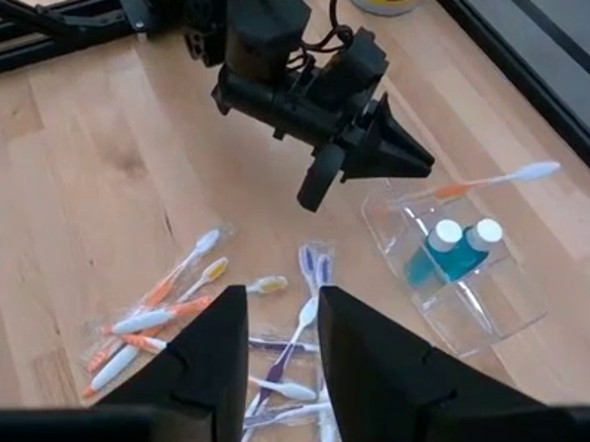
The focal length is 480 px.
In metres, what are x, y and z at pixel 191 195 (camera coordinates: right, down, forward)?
(-0.115, -0.028, 0.522)

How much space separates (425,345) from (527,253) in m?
0.517

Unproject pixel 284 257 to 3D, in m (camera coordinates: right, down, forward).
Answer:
(-0.012, 0.039, 0.503)

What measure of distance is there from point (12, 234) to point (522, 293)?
0.536m

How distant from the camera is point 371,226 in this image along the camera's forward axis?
533 millimetres

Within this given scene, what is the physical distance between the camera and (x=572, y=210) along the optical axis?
0.574 meters

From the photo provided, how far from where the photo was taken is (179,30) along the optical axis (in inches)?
24.96

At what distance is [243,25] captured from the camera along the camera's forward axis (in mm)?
363

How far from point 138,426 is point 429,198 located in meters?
0.551

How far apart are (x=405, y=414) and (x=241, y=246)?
1.451 ft

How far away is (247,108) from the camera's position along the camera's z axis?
1.448 ft

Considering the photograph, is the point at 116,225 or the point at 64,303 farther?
the point at 116,225

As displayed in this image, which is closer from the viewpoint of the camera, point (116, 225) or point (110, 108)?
point (116, 225)

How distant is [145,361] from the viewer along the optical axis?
0.435 meters

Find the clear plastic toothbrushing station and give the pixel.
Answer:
(456,265)

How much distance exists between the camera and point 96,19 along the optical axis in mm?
595

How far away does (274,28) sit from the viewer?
36.5 cm
